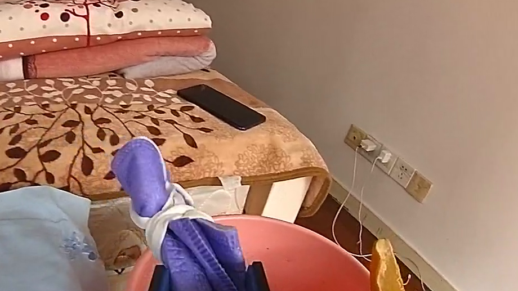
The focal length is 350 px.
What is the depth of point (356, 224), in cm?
128.4
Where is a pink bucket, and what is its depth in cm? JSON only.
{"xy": [308, 270], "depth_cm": 33.5}
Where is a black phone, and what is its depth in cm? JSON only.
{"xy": [220, 104], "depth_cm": 58.7}
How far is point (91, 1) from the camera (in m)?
0.518
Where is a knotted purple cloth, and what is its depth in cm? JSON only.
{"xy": [201, 255], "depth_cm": 12.1}
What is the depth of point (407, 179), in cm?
113.8
